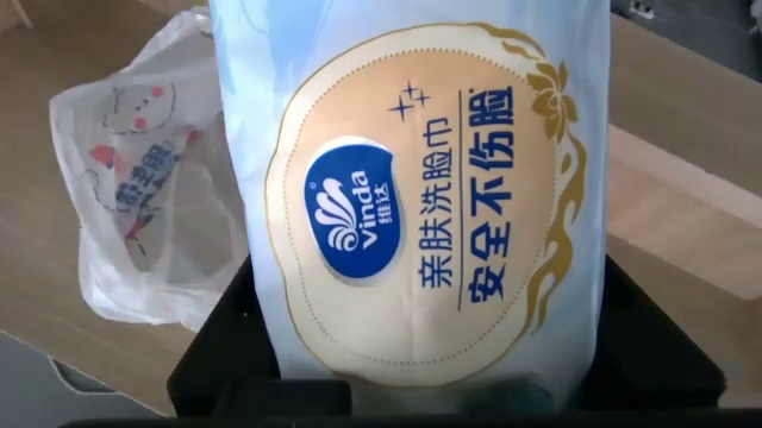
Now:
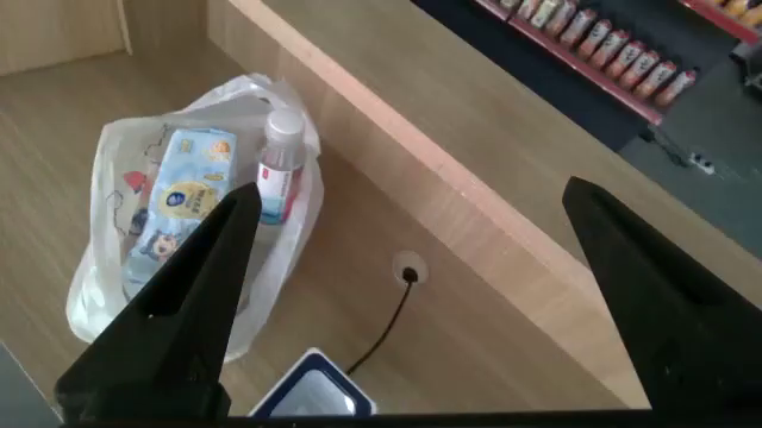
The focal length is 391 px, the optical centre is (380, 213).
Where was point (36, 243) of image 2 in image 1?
[20, 248]
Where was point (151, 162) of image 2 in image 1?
[113, 133]
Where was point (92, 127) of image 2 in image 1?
[23, 116]
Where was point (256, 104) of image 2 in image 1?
[202, 40]
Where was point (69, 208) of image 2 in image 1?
[39, 205]
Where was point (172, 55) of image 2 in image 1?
[78, 16]
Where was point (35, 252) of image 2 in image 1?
[24, 258]
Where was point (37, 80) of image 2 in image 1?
out of view
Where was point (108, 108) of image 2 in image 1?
[33, 91]
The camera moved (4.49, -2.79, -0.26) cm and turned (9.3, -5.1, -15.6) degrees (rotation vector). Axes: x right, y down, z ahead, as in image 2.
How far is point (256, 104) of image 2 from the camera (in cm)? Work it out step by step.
Same point in image 1: (202, 40)
Lens distortion: small
With the camera's turn undone = (202, 40) rotated by (-9.3, 5.1, 15.6) degrees = (291, 82)
Shift in x = 291 − 256 = 35 px
Pixels from centre = 291 − 380 = -89 px
Depth = (focal length × move right − pixels from centre × move ahead) ÷ shift = (391 × 4.49 − (-89) × (-0.26)) ÷ 35 = (1755.59 − 23.14) ÷ 35 = 1732.45 ÷ 35 = 49.5 cm
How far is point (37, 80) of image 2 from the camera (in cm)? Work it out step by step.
Same point in image 1: out of view, so can't triangulate
Estimated depth ≈ 56.6 cm
